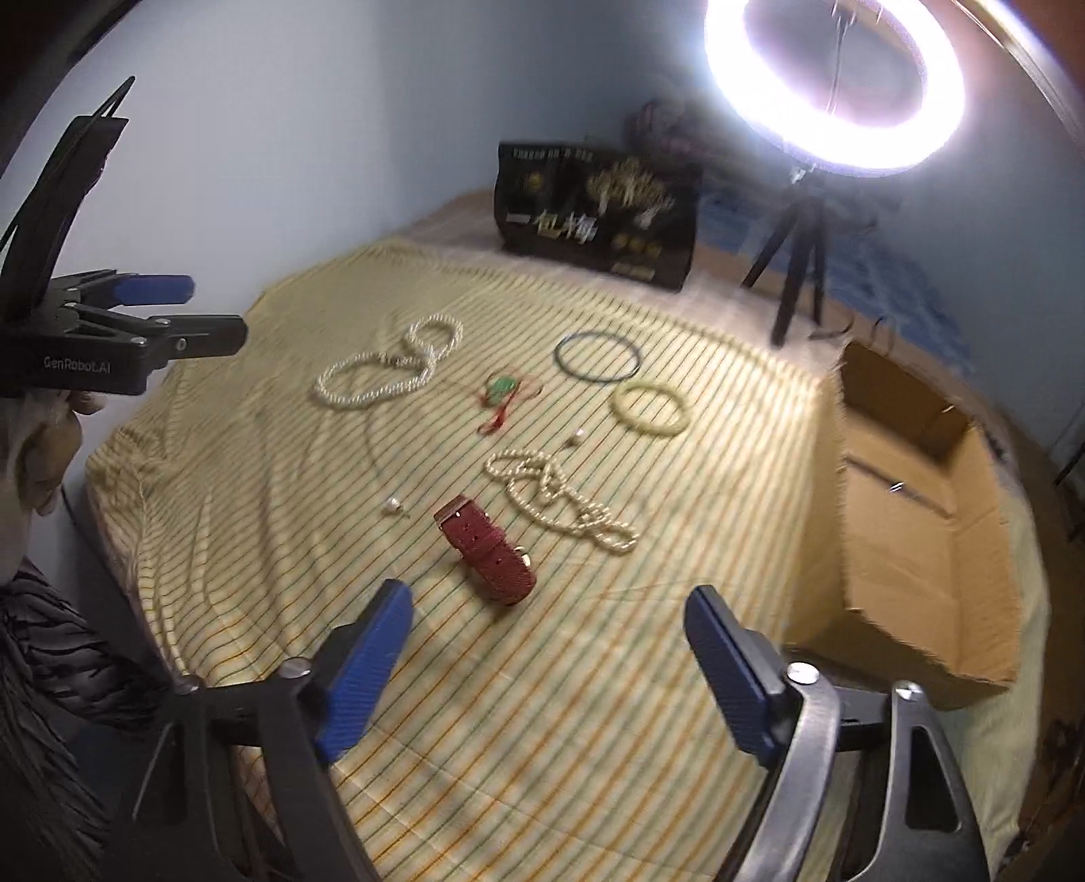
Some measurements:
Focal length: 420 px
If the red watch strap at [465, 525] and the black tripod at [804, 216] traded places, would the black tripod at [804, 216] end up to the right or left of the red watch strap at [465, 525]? left
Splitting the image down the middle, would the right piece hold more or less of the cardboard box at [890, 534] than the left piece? more
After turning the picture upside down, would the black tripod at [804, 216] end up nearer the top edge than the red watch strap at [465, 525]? no
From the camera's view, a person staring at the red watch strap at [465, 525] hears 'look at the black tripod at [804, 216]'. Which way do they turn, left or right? right
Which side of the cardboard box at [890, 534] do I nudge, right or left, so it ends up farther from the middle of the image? left
